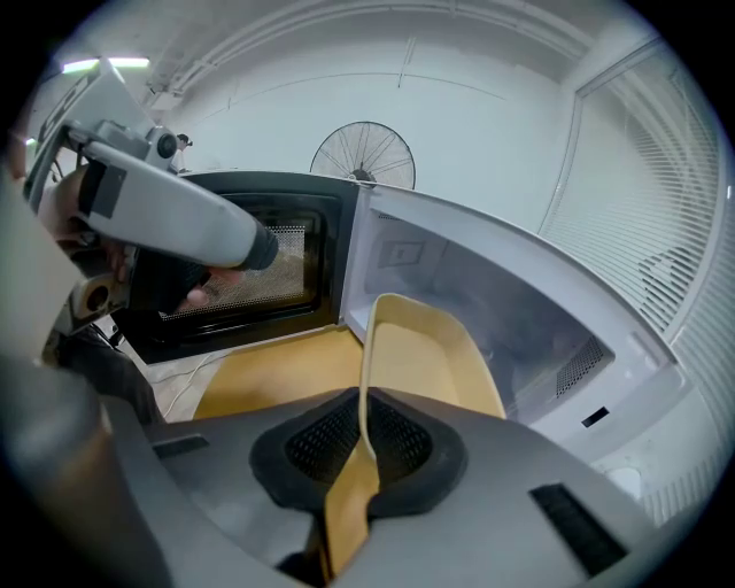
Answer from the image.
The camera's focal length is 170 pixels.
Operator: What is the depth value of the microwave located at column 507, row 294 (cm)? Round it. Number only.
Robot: 31
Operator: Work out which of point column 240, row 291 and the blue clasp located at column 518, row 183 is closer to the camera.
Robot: Blue clasp not visible
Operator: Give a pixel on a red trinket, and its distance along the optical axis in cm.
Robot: No red trinket in this image
